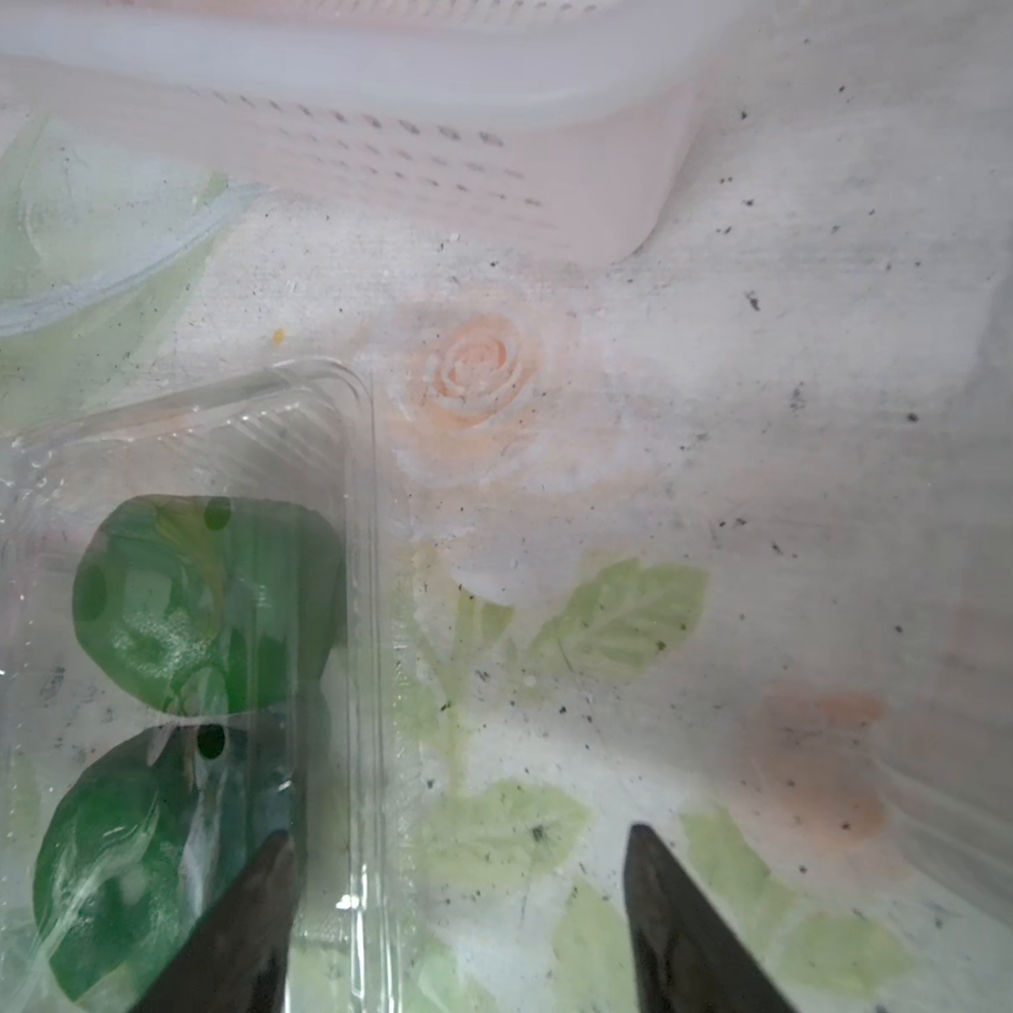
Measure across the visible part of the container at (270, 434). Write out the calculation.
Real size ≈ 19.5 cm
Opposite edges: (147, 403), (153, 967)
Size in pixels = √((153 - 147)² + (967 - 403)²) = 564 px
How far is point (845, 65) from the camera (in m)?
0.170
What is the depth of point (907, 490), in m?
0.148
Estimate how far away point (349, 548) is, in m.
0.201
